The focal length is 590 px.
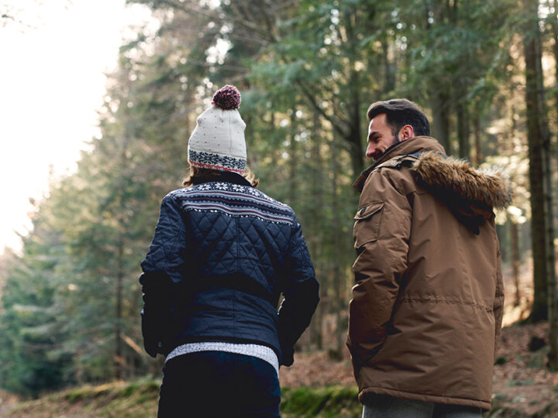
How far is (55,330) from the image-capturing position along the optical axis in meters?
27.0

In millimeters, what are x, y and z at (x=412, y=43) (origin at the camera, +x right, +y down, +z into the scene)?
(2701, -3356, 11955)

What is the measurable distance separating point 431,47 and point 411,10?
795mm

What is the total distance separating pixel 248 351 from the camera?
242 cm

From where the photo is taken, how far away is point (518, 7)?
30.1 feet

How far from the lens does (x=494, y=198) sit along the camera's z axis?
2810 mm

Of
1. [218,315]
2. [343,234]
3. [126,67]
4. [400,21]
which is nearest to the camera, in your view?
[218,315]

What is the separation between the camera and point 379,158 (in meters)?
3.09

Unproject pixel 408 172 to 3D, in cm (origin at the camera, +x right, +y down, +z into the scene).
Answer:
(62, -17, 280)

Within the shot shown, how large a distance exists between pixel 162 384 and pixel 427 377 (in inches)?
44.3

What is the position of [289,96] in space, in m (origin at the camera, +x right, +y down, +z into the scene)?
(0.21, -2.33, 12.24)

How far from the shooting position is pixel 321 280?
783 inches

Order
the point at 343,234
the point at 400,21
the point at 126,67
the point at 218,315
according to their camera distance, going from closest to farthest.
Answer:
the point at 218,315 → the point at 400,21 → the point at 343,234 → the point at 126,67

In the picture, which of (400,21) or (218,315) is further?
(400,21)

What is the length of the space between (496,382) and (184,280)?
8078 mm

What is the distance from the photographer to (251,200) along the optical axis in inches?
108

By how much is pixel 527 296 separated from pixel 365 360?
16.3m

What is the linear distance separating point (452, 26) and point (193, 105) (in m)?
8.60

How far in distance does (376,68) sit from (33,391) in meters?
27.4

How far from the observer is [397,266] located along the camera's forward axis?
2.59 m

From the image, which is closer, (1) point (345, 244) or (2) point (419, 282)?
(2) point (419, 282)

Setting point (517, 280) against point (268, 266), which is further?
point (517, 280)

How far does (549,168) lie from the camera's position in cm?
1019
